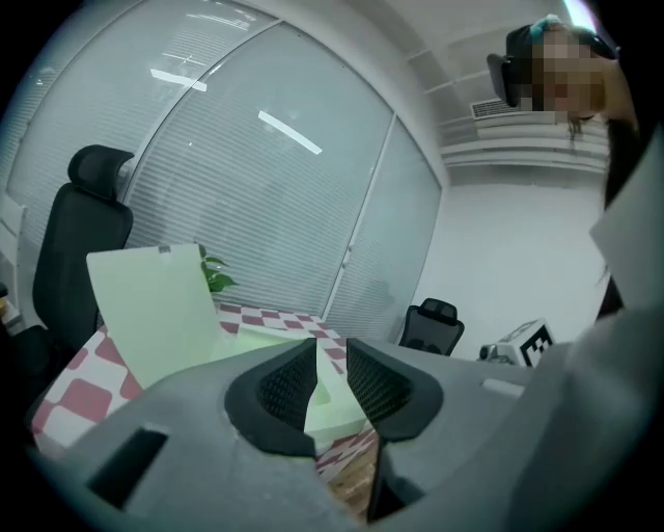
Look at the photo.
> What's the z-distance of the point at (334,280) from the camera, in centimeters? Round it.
Somewhere near 93 centimeters.
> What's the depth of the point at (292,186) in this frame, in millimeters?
About 679 millimeters from the camera.
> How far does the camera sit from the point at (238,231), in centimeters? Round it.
The point at (238,231) sits about 59 centimeters away.
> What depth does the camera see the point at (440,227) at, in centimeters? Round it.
Its depth is about 169 centimeters.
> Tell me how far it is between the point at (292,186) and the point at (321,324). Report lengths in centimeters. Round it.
Somewhere around 69 centimeters.
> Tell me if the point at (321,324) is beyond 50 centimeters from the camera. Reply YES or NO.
YES
